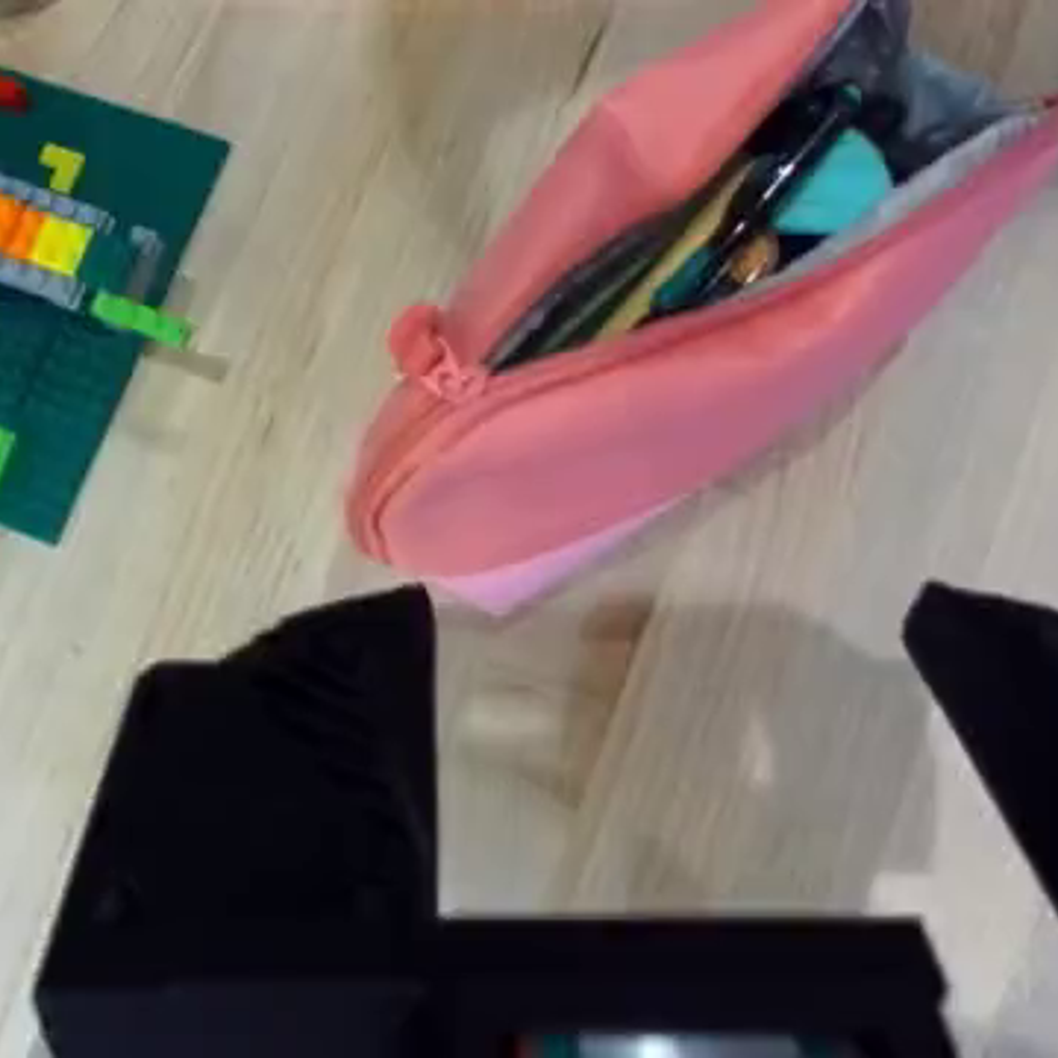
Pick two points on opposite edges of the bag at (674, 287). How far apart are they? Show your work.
True size ≈ 9.9 cm
Edges: (548, 170), (810, 414)
Size in pixels = √((810 − 548)² + (414 − 170)²) = 358 px
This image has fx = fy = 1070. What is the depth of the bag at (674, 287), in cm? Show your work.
Distance = focal length × true size / size in pixels = 1070 × 9.9 / 358 = 29.6 cm
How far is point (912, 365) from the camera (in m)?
0.353
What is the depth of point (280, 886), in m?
0.102
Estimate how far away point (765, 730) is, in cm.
34.0
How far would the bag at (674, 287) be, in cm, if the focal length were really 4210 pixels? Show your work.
Distance = focal length × true size / size in pixels = 4210 × 9.9 / 358 = 116.4 cm
